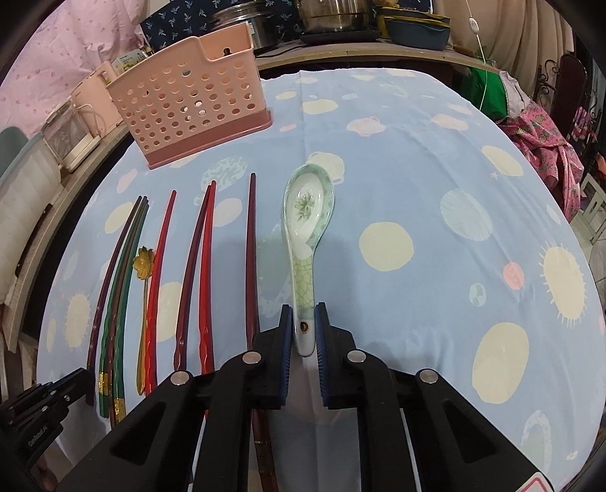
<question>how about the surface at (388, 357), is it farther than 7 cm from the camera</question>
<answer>yes</answer>
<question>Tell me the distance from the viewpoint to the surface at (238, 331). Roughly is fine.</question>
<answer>5 in</answer>
